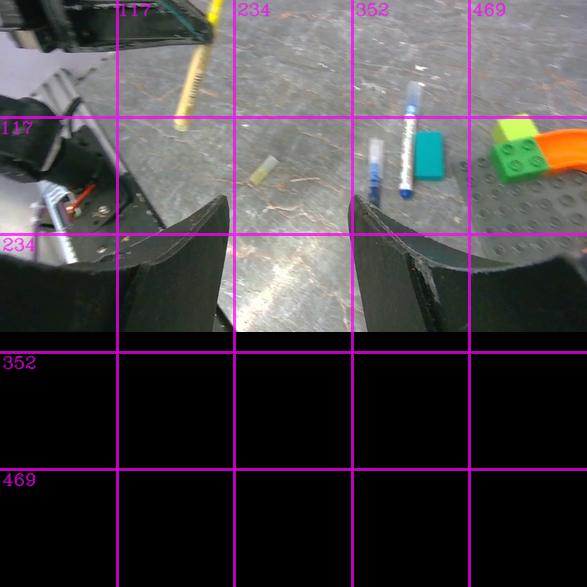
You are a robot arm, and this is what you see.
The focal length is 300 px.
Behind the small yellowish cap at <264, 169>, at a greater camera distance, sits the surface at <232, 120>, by 5.8 cm.
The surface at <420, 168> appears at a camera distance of 29.1 cm.
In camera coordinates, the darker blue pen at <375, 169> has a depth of 31.0 cm.
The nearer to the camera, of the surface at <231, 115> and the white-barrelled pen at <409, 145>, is the white-barrelled pen at <409, 145>.
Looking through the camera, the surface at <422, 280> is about 6.3 cm away.
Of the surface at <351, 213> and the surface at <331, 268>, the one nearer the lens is the surface at <351, 213>.
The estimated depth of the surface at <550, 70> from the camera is 30.3 cm.
